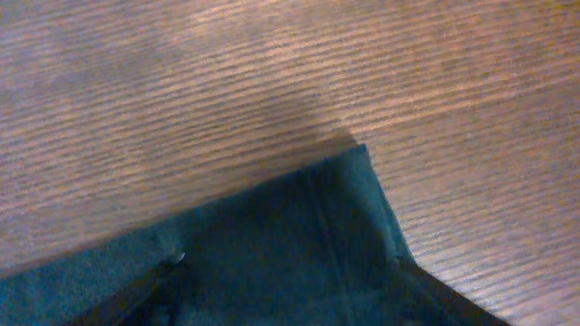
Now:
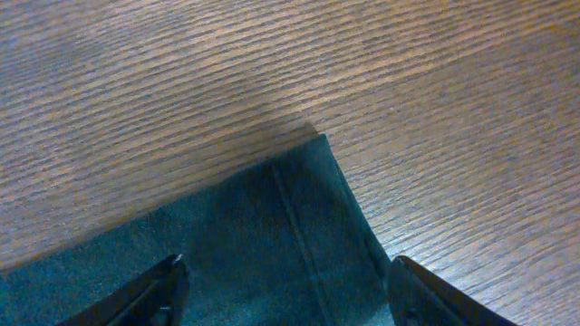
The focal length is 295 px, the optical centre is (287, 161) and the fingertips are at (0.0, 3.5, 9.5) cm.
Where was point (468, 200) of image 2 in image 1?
[552, 242]
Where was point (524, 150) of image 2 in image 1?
out of view
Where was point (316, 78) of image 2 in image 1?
[391, 97]
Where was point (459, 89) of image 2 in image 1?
[545, 118]
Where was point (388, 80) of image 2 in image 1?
[467, 104]
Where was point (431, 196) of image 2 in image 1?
[510, 232]
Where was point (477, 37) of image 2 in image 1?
[568, 64]
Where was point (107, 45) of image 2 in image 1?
[187, 52]
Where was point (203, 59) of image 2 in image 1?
[278, 70]
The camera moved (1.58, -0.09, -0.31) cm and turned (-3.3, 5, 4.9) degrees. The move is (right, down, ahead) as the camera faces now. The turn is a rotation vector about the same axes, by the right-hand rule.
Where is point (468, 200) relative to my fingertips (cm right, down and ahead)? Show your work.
Same point in image 1: (552, 242)
Lens distortion: small
Without the rotation = (552, 242) rotated by (3.3, -5, -4.9) degrees = (511, 199)
Disparity in x = 511 − 468 = 43 px
Pixels from centre = 511 − 287 = 224 px
Depth = (focal length × move right − pixels from centre × move ahead) / disparity = (295 × 1.58 − 224 × (-0.31)) / 43 = (466.1 − (-69.44)) / 43 = 535.54 / 43 = 12.5 cm
Right of the camera = (x − centre x) × depth / focal length = (468 − 287) × 12.5 / 295 = 7.7 cm
Down from the camera = (y − centre y) × depth / focal length = (200 − 161) × 12.5 / 295 = 1.7 cm
From the fingertips = (right, down, depth) − fingertips = (7.7, 1.7, 12.5) − (0.0, 3.5, 9.5) = (7.7, -1.8, 3.0) cm
Would the fingertips close on that exact spot? no
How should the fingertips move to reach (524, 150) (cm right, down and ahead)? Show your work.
Same point in image 1: out of view, so can't triangulate
Depth ≈ 12.5 cm
Right of the camera ≈ 10.2 cm
Down from the camera ≈ -0.5 cm
From the fingertips = (right, down, depth) − fingertips = (10.2, -0.5, 12.5) − (0.0, 3.5, 9.5) = (10.2, -4.0, 3.0) cm
Would the fingertips close on that exact spot? no
